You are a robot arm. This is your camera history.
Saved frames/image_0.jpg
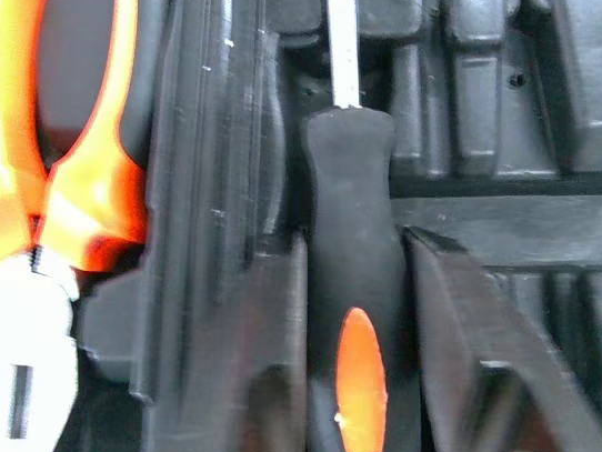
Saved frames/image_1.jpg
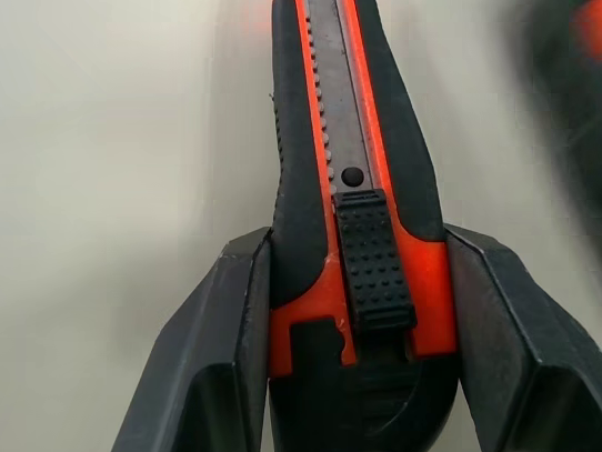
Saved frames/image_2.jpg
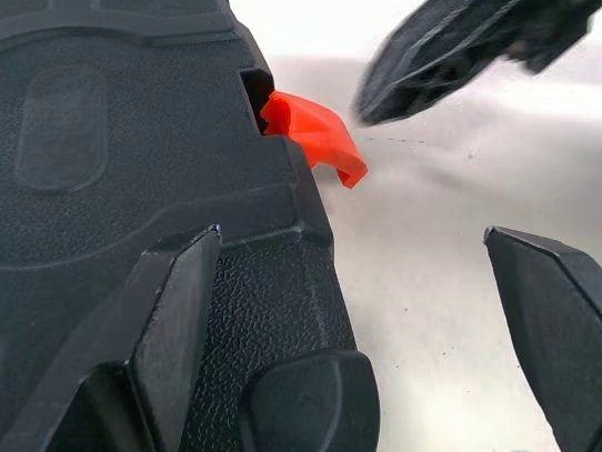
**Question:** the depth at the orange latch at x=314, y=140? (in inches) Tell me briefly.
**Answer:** It's roughly 6.1 inches from the lens.

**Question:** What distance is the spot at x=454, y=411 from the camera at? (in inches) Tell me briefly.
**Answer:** That's 5.3 inches.

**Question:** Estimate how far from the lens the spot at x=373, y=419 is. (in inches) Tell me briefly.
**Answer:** The spot at x=373, y=419 sits about 3.8 inches away.

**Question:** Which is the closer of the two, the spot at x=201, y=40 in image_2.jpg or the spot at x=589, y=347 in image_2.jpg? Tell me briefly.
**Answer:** Closer: the spot at x=589, y=347 in image_2.jpg

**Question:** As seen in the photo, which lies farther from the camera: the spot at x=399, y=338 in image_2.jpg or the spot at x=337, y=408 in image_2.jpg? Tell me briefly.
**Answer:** The more distant is the spot at x=399, y=338 in image_2.jpg.

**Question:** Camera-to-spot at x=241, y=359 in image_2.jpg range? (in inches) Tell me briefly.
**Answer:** Around 3.8 inches.

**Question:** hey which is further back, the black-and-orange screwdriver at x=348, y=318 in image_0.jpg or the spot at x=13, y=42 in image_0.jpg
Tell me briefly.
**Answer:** Probably the spot at x=13, y=42 in image_0.jpg.

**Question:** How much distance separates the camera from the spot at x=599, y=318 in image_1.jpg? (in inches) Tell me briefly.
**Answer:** 4.1 inches from the camera.

